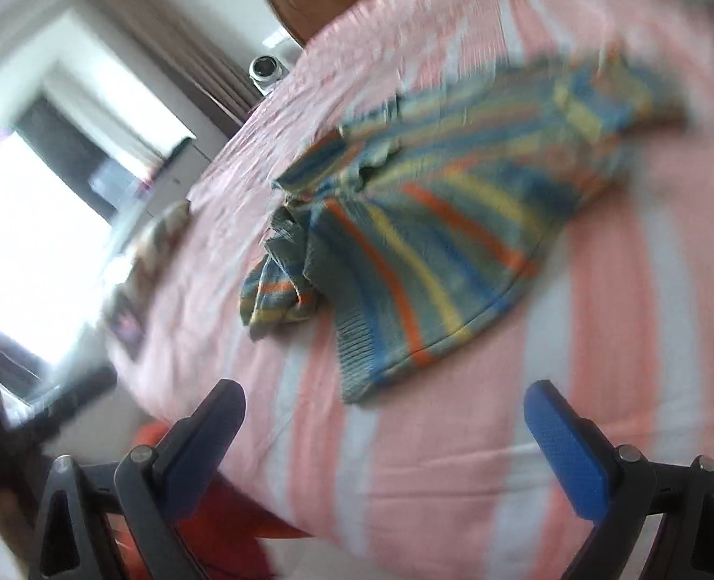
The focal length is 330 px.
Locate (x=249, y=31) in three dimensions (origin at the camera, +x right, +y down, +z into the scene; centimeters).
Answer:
(-80.3, -180.3, 170.1)

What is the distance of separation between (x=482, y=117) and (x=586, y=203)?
0.581 feet

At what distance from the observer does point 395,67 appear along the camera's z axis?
552mm

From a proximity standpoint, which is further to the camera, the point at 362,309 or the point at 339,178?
the point at 339,178

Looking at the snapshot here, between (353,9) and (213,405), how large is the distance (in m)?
1.883

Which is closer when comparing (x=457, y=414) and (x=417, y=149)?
(x=457, y=414)

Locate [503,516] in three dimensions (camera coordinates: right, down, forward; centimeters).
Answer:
(7.2, 11.7, 12.7)

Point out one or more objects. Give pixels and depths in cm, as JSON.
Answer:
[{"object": "sweater", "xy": [431, 240], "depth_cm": 20.8}, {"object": "bed", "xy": [618, 347], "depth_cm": 12.8}]

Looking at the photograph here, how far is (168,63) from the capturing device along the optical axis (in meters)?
1.640

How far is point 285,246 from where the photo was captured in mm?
256

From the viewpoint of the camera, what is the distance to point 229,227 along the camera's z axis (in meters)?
0.532

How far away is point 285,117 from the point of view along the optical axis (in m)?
0.773

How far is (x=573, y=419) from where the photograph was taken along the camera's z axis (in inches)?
2.93

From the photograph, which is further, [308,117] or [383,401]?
[308,117]

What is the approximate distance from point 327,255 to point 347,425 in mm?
125

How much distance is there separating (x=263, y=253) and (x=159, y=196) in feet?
6.578

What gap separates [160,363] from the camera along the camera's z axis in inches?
17.34

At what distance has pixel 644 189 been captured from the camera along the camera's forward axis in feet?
0.513
